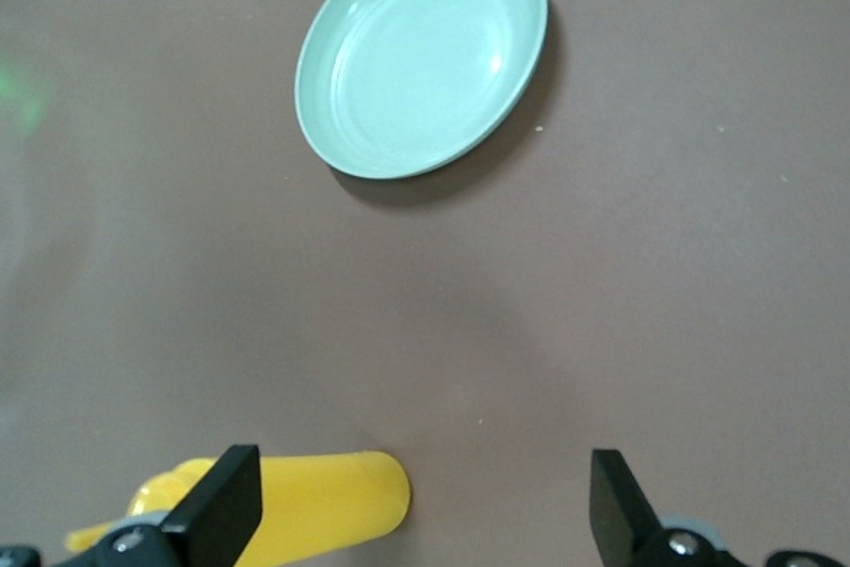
Q1. How far past the fingertips, in the pointing direction, is the mint green plate at (422, 50)?
A1. 10.6in

Q2. Move the jaws to point at the mint green plate at (422, 50): how far each way?
A2. left by 0.8in, up by 7.1in

